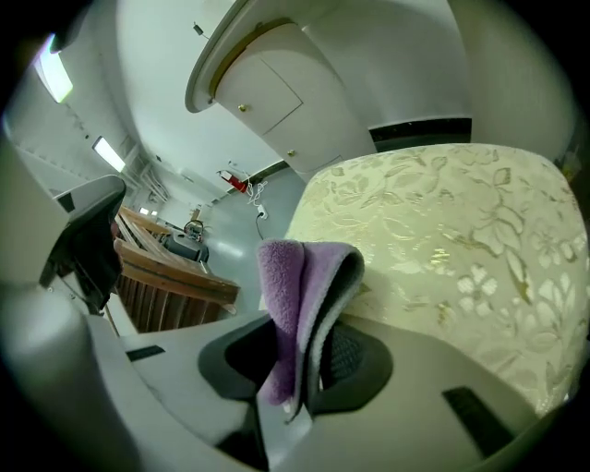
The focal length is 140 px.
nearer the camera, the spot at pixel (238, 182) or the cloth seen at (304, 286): the cloth seen at (304, 286)
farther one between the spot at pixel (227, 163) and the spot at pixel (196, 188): the spot at pixel (196, 188)
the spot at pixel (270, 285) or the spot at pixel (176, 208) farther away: the spot at pixel (176, 208)
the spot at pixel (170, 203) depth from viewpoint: 14 ft
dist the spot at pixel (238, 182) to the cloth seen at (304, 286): 7 ft
